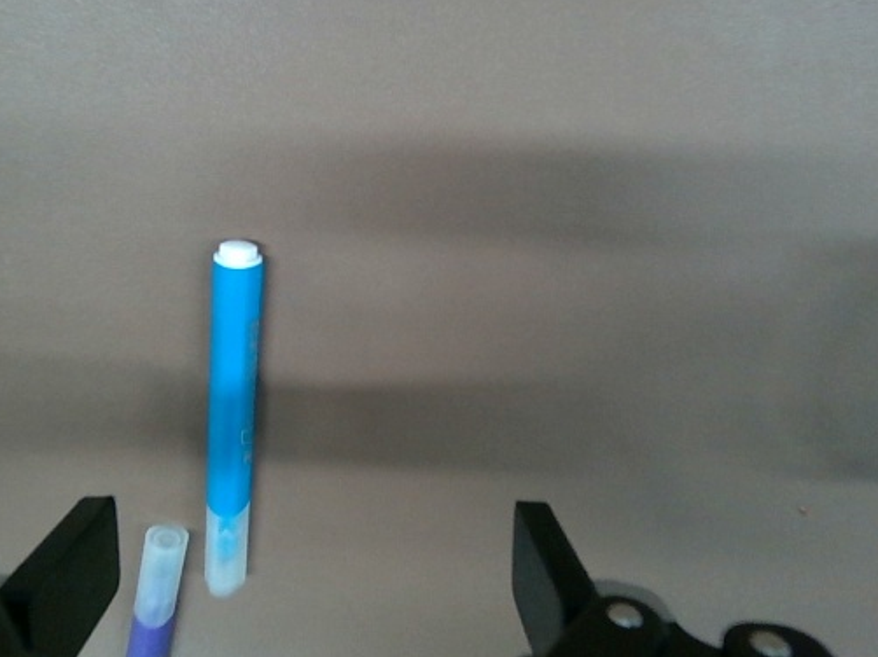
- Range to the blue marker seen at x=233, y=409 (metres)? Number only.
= 0.225
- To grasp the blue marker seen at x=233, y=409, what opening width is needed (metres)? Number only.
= 0.016
